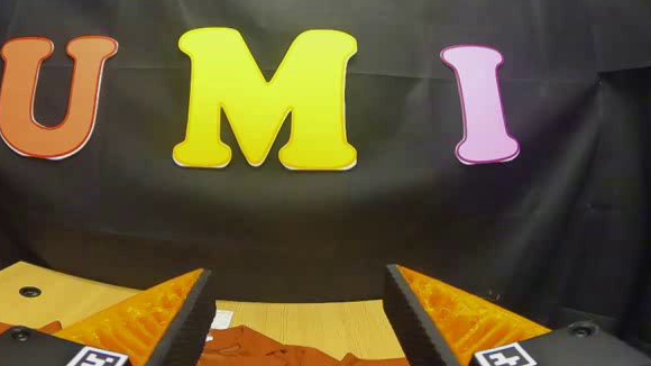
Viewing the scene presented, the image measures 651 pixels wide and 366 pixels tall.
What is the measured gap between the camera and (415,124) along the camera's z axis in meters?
0.732

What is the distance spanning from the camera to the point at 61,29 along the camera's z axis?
1.850 feet

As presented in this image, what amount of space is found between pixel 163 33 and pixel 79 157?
35.4cm

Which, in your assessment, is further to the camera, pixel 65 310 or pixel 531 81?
pixel 531 81

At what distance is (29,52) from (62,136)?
236mm

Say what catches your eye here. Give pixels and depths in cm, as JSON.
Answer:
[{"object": "desk", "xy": [310, 318], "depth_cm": 72.6}, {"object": "black cloth wall", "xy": [254, 218], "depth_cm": 71.4}]

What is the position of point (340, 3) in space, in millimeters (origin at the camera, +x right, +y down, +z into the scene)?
(39, -433, 688)

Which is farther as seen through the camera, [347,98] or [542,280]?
[542,280]

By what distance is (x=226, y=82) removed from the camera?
26.22 inches

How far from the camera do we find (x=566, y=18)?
0.765 metres

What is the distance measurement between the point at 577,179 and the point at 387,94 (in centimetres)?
63.1

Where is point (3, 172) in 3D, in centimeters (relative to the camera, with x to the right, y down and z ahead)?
(-72.7, 2.3, 58.3)

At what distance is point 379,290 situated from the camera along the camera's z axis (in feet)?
2.683

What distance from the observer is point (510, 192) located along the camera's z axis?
810mm

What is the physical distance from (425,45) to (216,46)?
45.9 cm

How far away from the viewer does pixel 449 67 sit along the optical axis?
0.736m

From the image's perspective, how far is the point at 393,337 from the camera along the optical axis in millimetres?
657

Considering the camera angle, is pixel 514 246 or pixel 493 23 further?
pixel 514 246
